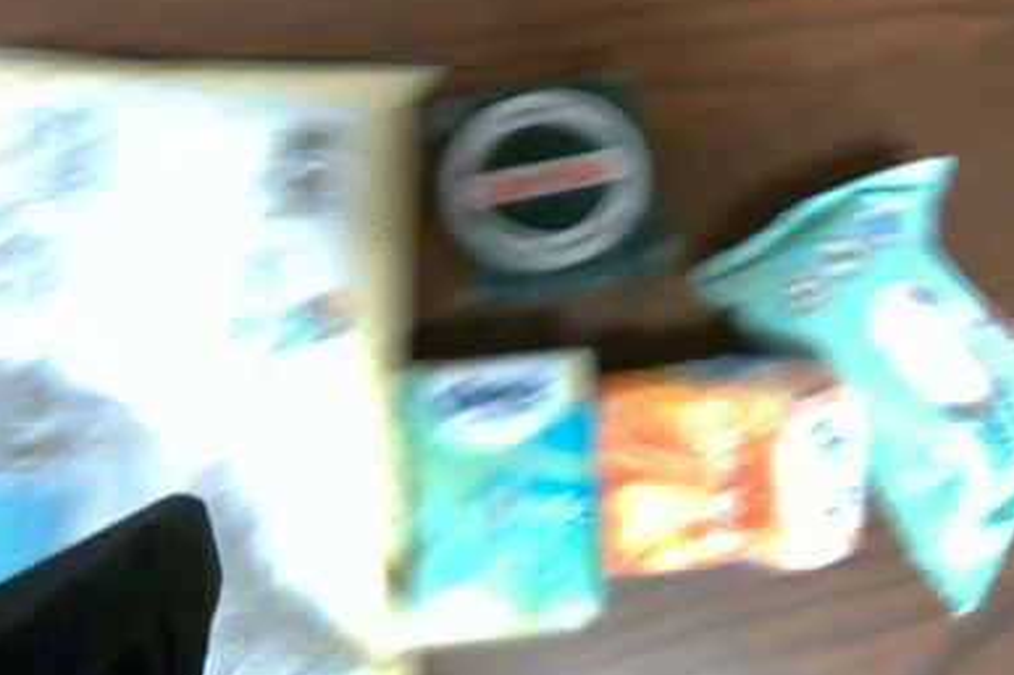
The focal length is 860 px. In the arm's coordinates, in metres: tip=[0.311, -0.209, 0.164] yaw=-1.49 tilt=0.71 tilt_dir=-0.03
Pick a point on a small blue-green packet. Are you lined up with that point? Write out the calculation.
Small blue-green packet: pixel (497, 495)
Going straight down, the gripper lands at: (575, 496)
Gap right in the image ≈ -0.021 m
Gap up in the image ≈ 0.001 m
Image right, in the arm's axes = (cos(yaw), sin(yaw)) = (cos(-1.49), sin(-1.49)) = (0.081, -0.997)
Image up, in the arm's axes = (-sin(yaw), cos(yaw)) = (0.997, 0.081)
Move = gap right × image right + gap up × image up = -0.021 × (0.081, -0.997) + 0.001 × (0.997, 0.081) = (-0.001, 0.021) m
Target = tip + move = (0.311, -0.209) + (-0.001, 0.021) = (0.310, -0.188) m
Distance to move = √((-0.001)² + 0.021²) = 0.021 m
Lined up (within 0.02 m)? 0.021 ≥ 0.02, so no
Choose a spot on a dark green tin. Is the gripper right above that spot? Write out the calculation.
Dark green tin: pixel (550, 195)
Going straight down, the gripper lands at: (575, 496)
Gap right in the image ≈ -0.009 m
Gap up in the image ≈ 0.086 m
Image right, in the arm's axes = (cos(yaw), sin(yaw)) = (cos(-1.49), sin(-1.49)) = (0.081, -0.997)
Image up, in the arm's axes = (-sin(yaw), cos(yaw)) = (0.997, 0.081)
Move = gap right × image right + gap up × image up = -0.009 × (0.081, -0.997) + 0.086 × (0.997, 0.081) = (0.085, 0.016) m
Target = tip + move = (0.311, -0.209) + (0.085, 0.016) = (0.396, -0.193) m
Distance to move = √(0.085² + 0.016²) = 0.086 m
Lined up (within 0.02 m)? 0.086 ≥ 0.02, so no
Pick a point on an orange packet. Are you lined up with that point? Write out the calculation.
Orange packet: pixel (728, 466)
Going straight down, the gripper lands at: (575, 496)
Gap right in the image ≈ 0.042 m
Gap up in the image ≈ 0.009 m
Image right, in the arm's axes = (cos(yaw), sin(yaw)) = (cos(-1.49), sin(-1.49)) = (0.081, -0.997)
Image up, in the arm's axes = (-sin(yaw), cos(yaw)) = (0.997, 0.081)
Move = gap right × image right + gap up × image up = 0.042 × (0.081, -0.997) + 0.009 × (0.997, 0.081) = (0.012, -0.041) m
Target = tip + move = (0.311, -0.209) + (0.012, -0.041) = (0.323, -0.250) m
Distance to move = √(0.012² + (-0.041)²) = 0.043 m
Lined up (within 0.02 m)? 0.043 ≥ 0.02, so no
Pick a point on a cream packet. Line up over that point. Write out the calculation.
Cream packet: pixel (153, 350)
Going straight down, the gripper lands at: (575, 496)
Gap right in the image ≈ -0.111 m
Gap up in the image ≈ 0.035 m
Image right, in the arm's axes = (cos(yaw), sin(yaw)) = (cos(-1.49), sin(-1.49)) = (0.081, -0.997)
Image up, in the arm's axes = (-sin(yaw), cos(yaw)) = (0.997, 0.081)
Move = gap right × image right + gap up × image up = -0.111 × (0.081, -0.997) + 0.035 × (0.997, 0.081) = (0.026, 0.114) m
Target = tip + move = (0.311, -0.209) + (0.026, 0.114) = (0.337, -0.095) m
Distance to move = √(0.026² + 0.114²) = 0.117 m
Lined up before the move (within 0.02 m)? 0.117 ≥ 0.02, so no
